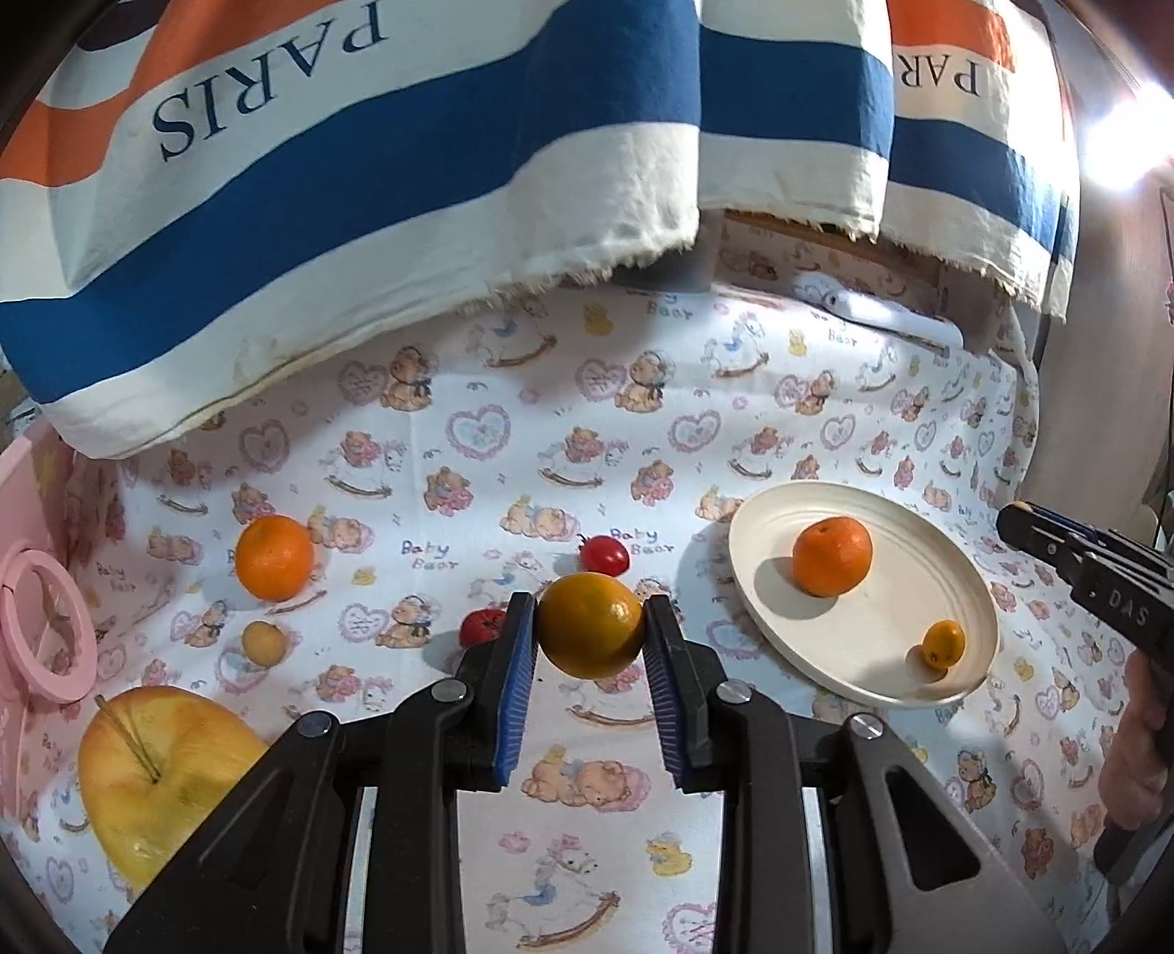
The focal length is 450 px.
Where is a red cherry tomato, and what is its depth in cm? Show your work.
Pixel: (601, 555)
Edge pixels: (580, 556), (629, 556)
Apparent size = 629 - 580 = 49 px
Physical size ≈ 2.7 cm
Distance from the camera = focal length × physical size / apparent size = 450 × 2.7 / 49 = 24.8 cm
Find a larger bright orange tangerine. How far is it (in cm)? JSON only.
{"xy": [833, 551], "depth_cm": 21.6}
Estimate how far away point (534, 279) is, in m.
0.144
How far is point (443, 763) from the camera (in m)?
0.059
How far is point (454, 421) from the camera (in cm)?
24.2
